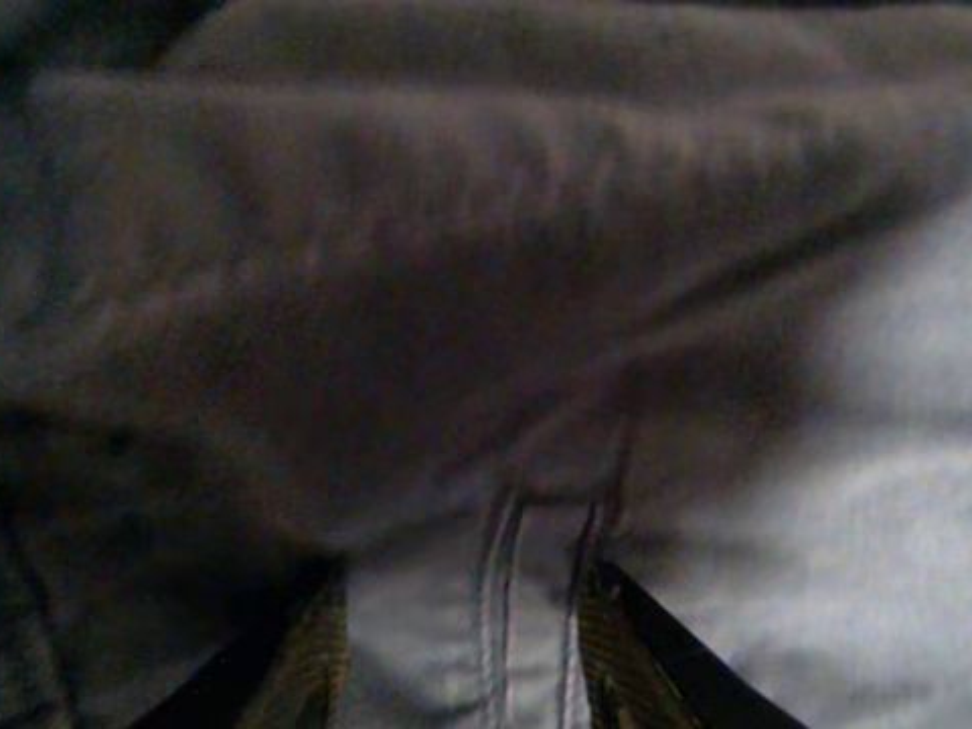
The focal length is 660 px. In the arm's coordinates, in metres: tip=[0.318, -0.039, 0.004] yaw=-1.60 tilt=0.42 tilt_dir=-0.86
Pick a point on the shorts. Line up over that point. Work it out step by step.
Shorts: pixel (499, 406)
Spot straight below the gripper: (450, 589)
Gap right in the picture ≈ 0.009 m
Gap up in the picture ≈ 0.026 m
Picture right, in the arm's axes = (cos(yaw), sin(yaw)) = (cos(-1.60), sin(-1.60)) = (-0.029, -1.000)
Picture up, in the arm's axes = (-sin(yaw), cos(yaw)) = (1.000, -0.029)
Move = gap right · picture right + gap up · picture up = 0.009 · (-0.029, -1.000) + 0.026 · (1.000, -0.029) = (0.026, -0.010) m
Target = tip + move = (0.318, -0.039) + (0.026, -0.010) = (0.344, -0.049) m
Distance to move = √(0.026² + (-0.010)²) = 0.028 m
Lined up before the move (within 0.02 m)? 0.028 ≥ 0.02, so no
